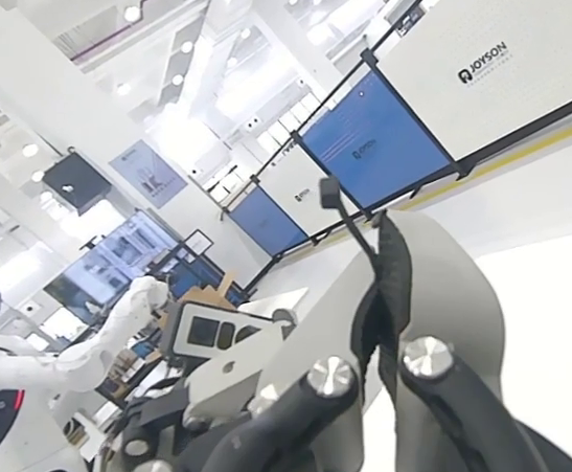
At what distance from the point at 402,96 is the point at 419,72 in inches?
9.74

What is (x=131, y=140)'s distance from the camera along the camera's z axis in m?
5.963

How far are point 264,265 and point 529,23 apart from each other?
412.4 cm

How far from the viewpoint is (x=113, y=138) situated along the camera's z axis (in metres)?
5.924

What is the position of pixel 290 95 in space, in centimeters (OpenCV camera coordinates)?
(17.9, -201.4, 699.7)

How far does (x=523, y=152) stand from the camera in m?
2.597

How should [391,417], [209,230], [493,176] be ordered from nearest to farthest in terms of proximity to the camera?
[391,417] → [493,176] → [209,230]

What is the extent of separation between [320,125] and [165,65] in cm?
477.9

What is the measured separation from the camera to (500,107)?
8.747 feet

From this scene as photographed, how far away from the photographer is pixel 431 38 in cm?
268.3

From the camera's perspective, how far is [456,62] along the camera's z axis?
2.681 m

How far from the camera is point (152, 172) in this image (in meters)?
5.836

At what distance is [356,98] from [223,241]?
2.891m

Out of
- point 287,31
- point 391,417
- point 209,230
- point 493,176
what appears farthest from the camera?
point 287,31

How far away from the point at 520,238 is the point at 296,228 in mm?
3296

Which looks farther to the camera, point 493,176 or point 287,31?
point 287,31

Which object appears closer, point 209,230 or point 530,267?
point 530,267

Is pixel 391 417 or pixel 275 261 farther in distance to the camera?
pixel 275 261

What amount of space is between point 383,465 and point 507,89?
2.612 m

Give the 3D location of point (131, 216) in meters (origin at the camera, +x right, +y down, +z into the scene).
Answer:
(-1.598, -0.212, 5.699)

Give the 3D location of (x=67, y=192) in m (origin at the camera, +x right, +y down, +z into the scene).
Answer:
(-2.345, -0.486, 5.983)

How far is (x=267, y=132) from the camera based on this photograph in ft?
22.887

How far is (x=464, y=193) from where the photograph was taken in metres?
2.846
